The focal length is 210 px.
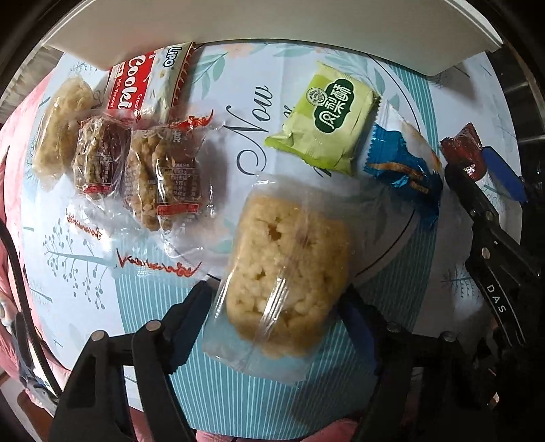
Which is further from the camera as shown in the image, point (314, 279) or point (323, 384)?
point (323, 384)

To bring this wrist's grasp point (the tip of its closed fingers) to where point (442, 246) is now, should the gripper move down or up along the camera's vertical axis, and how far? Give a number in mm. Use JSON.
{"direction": "up", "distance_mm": 24}

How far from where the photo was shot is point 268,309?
0.317 ft

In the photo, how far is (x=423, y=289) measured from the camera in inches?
4.40

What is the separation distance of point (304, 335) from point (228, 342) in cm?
4.4

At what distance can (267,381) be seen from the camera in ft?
0.393

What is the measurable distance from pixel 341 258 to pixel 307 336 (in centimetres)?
4.5

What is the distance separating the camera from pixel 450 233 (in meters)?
0.106

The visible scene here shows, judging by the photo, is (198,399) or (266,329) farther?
(198,399)

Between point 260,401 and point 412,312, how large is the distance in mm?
131

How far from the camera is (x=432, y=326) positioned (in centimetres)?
11.5

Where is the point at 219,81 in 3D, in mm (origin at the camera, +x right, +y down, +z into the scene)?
(-30, -86, 96)

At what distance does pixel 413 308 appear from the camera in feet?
0.373

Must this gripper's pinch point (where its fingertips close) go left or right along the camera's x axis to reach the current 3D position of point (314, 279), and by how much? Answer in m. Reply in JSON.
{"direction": "right", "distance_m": 0.020}

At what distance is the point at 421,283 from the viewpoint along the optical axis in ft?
0.365

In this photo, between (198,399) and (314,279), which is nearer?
(314,279)

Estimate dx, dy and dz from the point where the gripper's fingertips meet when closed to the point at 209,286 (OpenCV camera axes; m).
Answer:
(-0.033, -0.005, -0.023)

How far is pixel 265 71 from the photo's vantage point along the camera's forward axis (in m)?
0.093

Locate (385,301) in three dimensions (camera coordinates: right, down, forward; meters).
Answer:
(0.072, 0.044, 0.113)

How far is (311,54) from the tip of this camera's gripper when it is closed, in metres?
0.146

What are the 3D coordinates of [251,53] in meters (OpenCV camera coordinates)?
(-0.012, -0.103, 0.090)

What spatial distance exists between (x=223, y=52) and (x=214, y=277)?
0.440ft

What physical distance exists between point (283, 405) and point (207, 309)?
0.107 metres

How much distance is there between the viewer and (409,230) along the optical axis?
0.351 ft

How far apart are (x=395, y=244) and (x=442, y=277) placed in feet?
0.184
